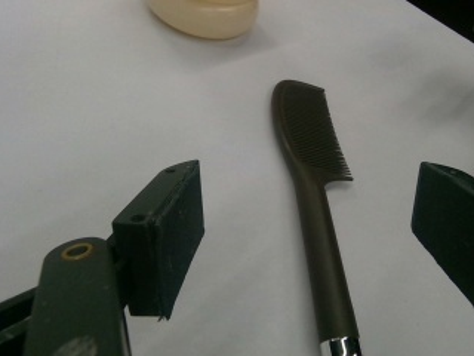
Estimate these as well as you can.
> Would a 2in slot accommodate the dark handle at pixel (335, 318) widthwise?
Yep
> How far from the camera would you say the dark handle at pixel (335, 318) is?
15.0cm
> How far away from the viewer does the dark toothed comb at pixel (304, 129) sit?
24.1cm
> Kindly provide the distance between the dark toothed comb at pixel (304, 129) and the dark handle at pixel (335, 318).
13.7cm
